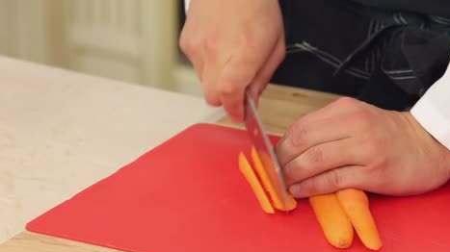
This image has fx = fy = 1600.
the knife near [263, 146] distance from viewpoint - 142 centimeters
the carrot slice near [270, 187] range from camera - 137 centimeters
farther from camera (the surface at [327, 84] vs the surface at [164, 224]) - the surface at [327, 84]
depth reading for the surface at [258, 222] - 133 centimeters
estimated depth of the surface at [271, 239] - 130 centimeters
